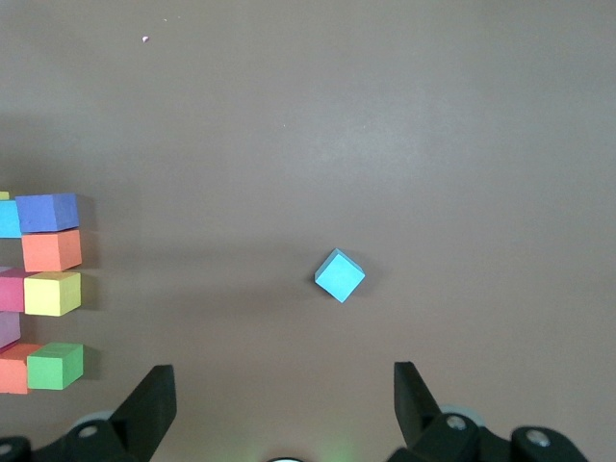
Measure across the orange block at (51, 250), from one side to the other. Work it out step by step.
Physical span ≈ 6.3 cm
Edges: (50, 233), (53, 271)
Apparent span = √((53 − 50)² + (271 − 233)²) = 38 px
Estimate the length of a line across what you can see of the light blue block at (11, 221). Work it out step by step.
Physical span ≈ 6.0 cm
Edges: (11, 200), (11, 237)
Apparent span = 237 − 200 = 37 px
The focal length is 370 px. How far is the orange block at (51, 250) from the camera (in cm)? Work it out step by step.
Depth = focal length × physical span ÷ apparent span = 370 × 6.3 ÷ 38 = 61.3 cm
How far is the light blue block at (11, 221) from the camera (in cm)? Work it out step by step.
Depth = focal length × physical span ÷ apparent span = 370 × 6.0 ÷ 37 = 60.0 cm
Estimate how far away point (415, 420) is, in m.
0.12
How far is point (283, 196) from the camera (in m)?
0.65
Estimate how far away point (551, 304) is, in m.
0.68
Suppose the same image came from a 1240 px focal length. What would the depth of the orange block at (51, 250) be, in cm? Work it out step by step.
Depth = focal length × physical span ÷ apparent span = 1240 × 6.3 ÷ 38 = 205.6 cm
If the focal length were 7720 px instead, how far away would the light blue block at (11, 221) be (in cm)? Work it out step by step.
Depth = focal length × physical span ÷ apparent span = 7720 × 6.0 ÷ 37 = 1251.9 cm
